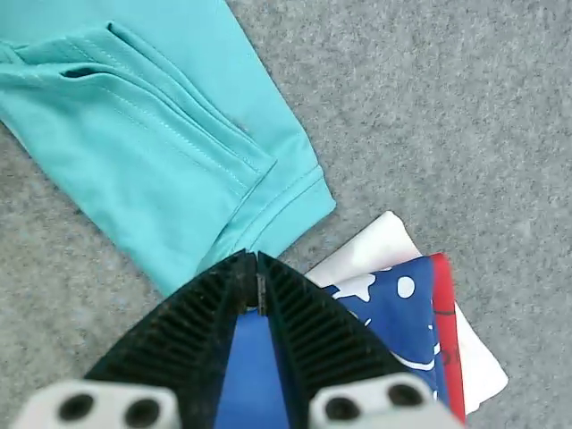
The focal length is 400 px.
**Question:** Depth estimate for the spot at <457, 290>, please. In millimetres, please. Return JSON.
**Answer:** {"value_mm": 286}

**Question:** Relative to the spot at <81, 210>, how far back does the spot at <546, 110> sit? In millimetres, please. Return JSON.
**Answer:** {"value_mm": 42}

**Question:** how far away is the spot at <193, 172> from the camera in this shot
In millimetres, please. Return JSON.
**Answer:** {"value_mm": 220}

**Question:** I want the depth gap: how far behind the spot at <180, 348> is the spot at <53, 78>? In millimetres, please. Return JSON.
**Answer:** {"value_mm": 101}

